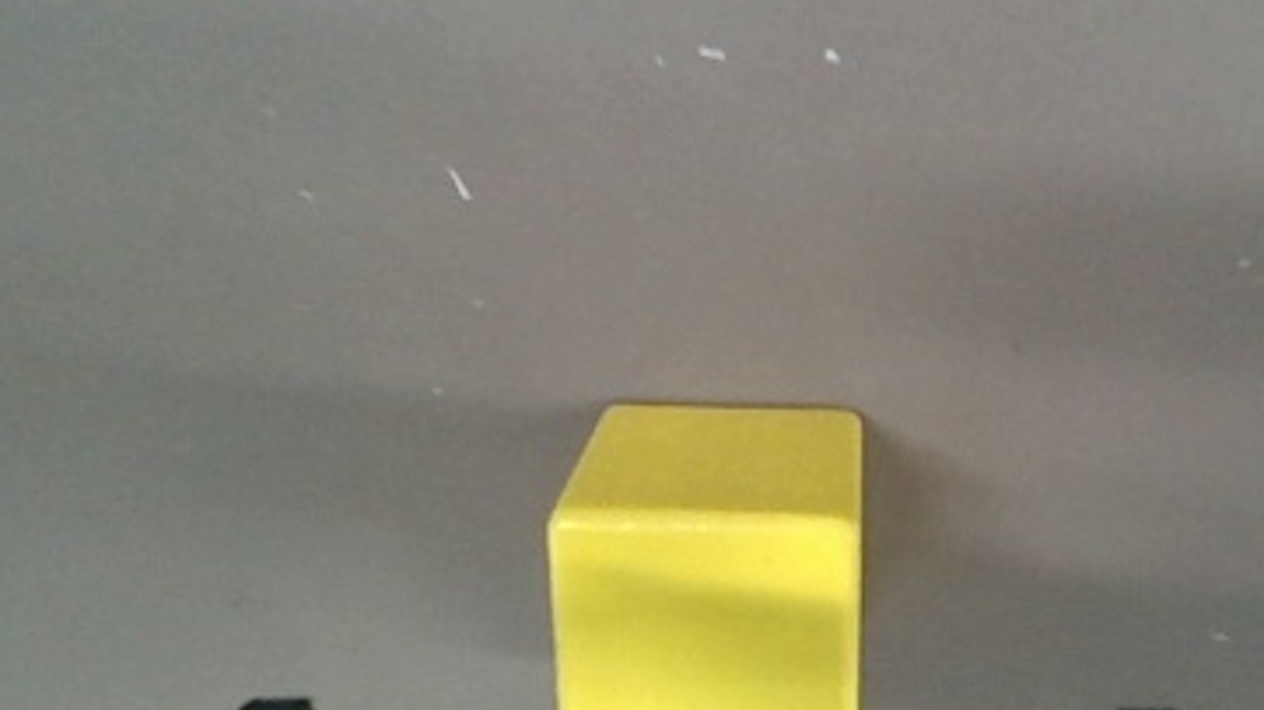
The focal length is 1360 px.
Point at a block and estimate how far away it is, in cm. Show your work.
Location: (705, 599)
Opposite edges: (551, 596), (863, 596)
Apparent size = 863 - 551 = 312 px
Real size ≈ 5.1 cm
Depth = focal length * real size / apparent size = 1360 * 5.1 / 312 = 22.2 cm
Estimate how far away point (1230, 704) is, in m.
0.27
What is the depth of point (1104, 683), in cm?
27.0
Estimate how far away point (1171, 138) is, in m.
0.24
